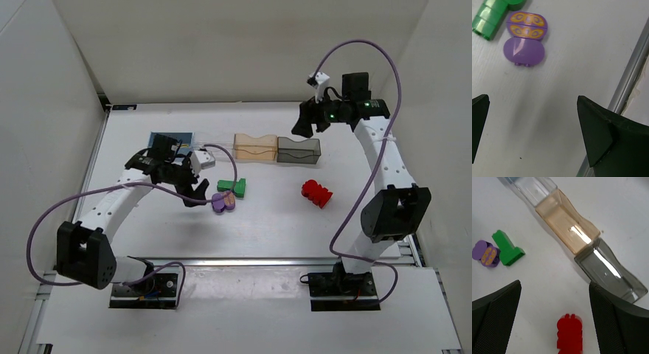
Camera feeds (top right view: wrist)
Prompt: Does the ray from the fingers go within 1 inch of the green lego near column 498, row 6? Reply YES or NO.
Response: NO

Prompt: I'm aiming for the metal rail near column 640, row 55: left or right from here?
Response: right

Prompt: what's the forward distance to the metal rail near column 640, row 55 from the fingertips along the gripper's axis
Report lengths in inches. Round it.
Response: 6

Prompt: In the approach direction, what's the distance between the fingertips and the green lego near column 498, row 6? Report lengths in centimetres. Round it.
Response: 15

